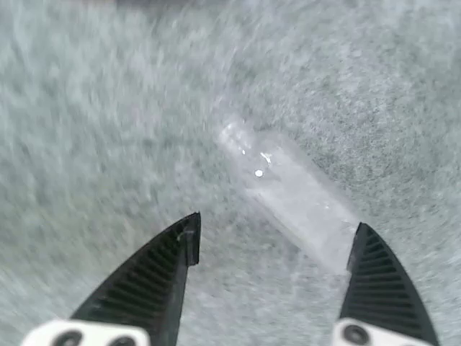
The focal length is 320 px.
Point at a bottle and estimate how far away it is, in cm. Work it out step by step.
Location: (284, 184)
Edges: (266, 216), (316, 166)
Size in the image = √((316 − 266)² + (216 − 166)²) = 71 px
Real size ≈ 4.7 cm
Distance = focal length × real size / size in the image = 320 × 4.7 / 71 = 21.2 cm
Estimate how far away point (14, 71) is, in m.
0.17
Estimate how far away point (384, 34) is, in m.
0.19
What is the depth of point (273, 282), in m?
0.24
